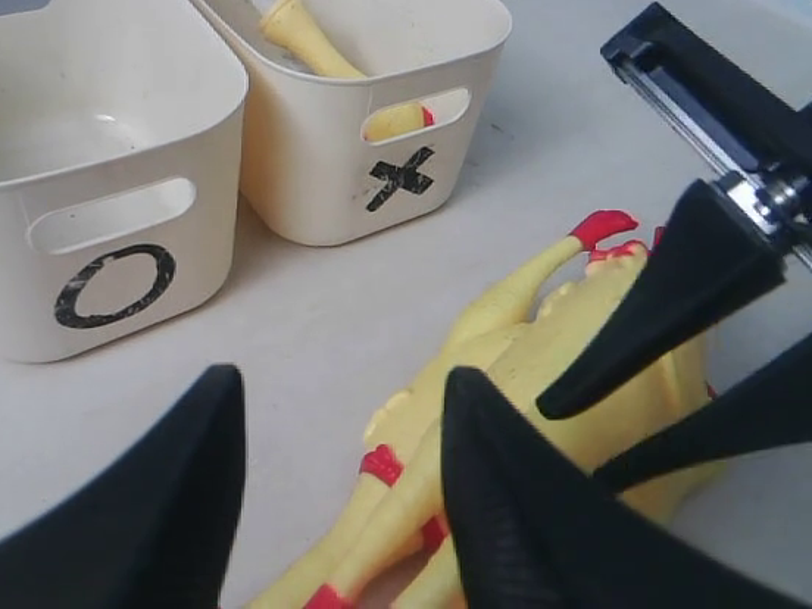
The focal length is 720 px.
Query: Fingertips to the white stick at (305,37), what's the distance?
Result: I estimate 44 centimeters.
